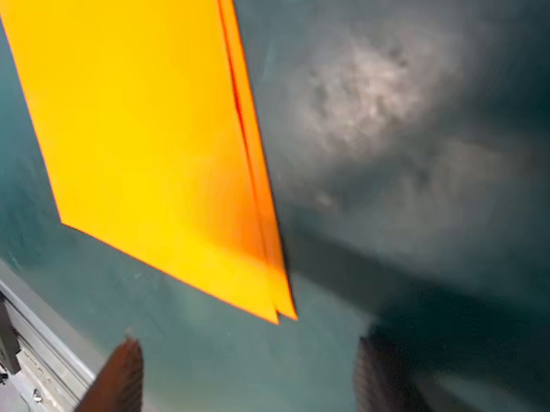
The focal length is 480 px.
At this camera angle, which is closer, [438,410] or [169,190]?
[438,410]

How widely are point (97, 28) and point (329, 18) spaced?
6.8cm

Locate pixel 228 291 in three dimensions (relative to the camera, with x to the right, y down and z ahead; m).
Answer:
(-0.012, 0.019, 0.130)

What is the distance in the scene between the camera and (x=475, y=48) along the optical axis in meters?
0.061

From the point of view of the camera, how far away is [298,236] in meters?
0.102

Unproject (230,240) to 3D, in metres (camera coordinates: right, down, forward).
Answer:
(-0.011, 0.006, 0.118)

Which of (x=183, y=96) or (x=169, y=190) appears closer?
(x=183, y=96)

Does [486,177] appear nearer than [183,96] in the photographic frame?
Yes

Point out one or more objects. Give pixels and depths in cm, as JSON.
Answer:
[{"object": "sheet", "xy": [116, 10], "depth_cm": 10.3}]

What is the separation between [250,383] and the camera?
0.146 metres

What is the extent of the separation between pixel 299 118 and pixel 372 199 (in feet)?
0.059

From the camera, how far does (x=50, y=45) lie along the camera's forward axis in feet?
0.431

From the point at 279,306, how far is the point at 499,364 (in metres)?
0.047

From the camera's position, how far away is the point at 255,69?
0.284 feet

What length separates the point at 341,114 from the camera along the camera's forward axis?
80mm

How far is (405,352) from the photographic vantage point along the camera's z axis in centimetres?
9.8

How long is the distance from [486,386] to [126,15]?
97mm

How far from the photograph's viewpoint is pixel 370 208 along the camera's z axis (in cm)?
8.6
